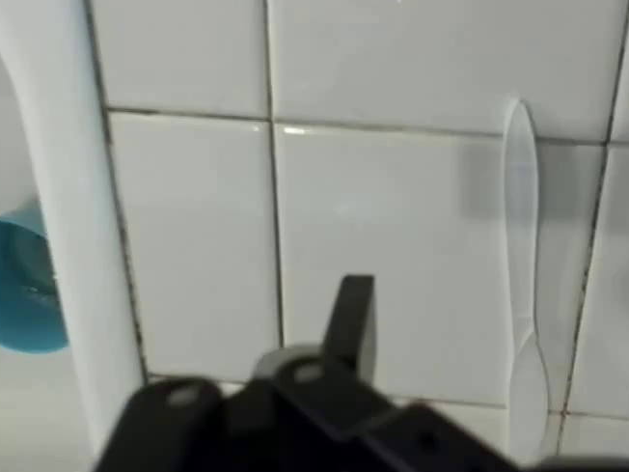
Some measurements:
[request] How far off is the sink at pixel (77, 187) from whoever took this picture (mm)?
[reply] Around 271 millimeters.
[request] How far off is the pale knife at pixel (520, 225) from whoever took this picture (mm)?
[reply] Around 241 millimeters.
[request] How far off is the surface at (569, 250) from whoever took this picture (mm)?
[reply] Around 241 millimeters.
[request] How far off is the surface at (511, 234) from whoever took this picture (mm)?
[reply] Around 243 millimeters.
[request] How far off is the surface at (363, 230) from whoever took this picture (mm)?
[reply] Around 256 millimeters.
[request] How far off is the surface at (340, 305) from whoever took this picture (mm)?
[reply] Around 143 millimeters.
